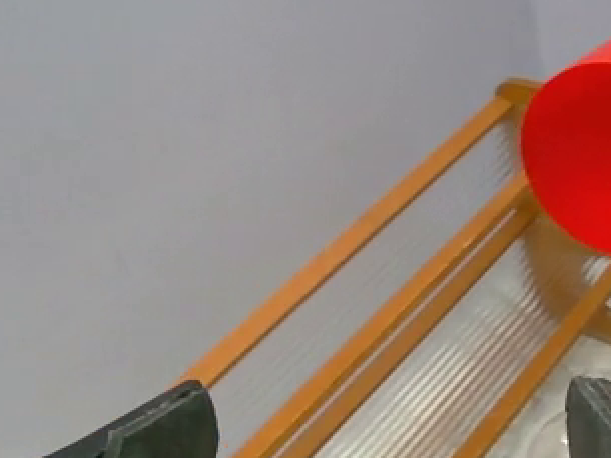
Give me the range from the camera to the spot at pixel (433, 313). (in centimeters)
=> 71.7 cm.
Which is farther from the spot the photo was taken from, the spot at pixel (333, 269) or the spot at pixel (325, 223)?
=> The spot at pixel (325, 223).
Estimate how far from the lens the spot at pixel (161, 217) is. (in centimeters)
=> 65.4 cm.
Now find how far the spot at pixel (325, 223) is from the spot at pixel (333, 269). (in centimeters)
=> 17.0 cm.
